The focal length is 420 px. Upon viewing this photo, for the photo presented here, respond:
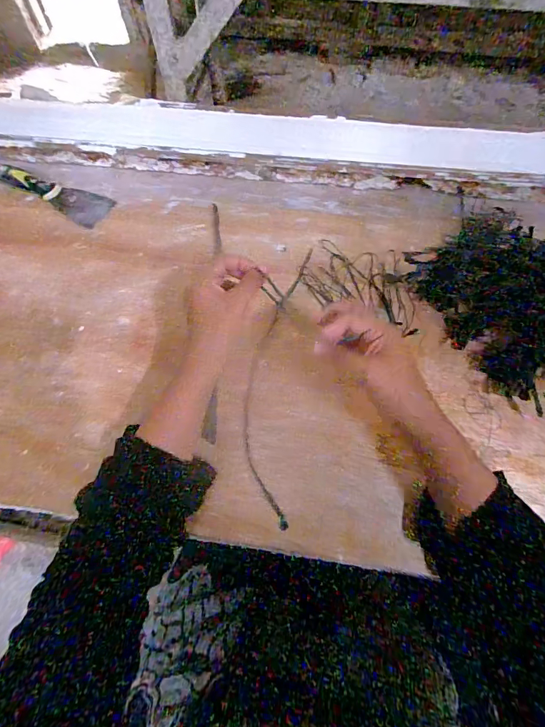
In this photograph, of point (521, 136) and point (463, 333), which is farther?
point (521, 136)

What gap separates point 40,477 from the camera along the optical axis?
401mm

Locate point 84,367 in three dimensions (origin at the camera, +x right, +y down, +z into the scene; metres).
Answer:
(-0.205, 0.000, 0.456)

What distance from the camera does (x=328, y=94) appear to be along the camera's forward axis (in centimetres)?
191.5

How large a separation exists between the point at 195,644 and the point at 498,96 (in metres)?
2.221

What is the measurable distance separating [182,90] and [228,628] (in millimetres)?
1520

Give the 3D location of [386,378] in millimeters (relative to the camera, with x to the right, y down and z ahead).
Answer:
(121, 12, 452)

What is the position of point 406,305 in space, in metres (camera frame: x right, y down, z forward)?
(0.154, -0.071, 0.478)

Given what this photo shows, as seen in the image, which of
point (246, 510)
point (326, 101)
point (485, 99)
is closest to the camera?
point (246, 510)

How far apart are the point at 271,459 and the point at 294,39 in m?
2.105

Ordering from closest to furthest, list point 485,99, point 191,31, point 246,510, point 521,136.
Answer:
point 246,510 → point 521,136 → point 191,31 → point 485,99

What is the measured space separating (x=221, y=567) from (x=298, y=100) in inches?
85.43

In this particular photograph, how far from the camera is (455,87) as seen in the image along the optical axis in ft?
5.761

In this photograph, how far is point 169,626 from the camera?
1.602 feet

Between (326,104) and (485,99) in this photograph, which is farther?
(326,104)

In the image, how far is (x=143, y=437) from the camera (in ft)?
1.319

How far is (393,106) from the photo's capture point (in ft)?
6.197

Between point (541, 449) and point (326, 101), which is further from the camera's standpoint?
point (326, 101)

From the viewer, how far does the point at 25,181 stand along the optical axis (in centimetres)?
55.9

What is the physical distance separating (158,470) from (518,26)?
2.113 metres

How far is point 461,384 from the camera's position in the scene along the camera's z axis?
1.456 feet

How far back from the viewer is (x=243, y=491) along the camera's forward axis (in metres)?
0.406

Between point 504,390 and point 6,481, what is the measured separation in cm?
49.0
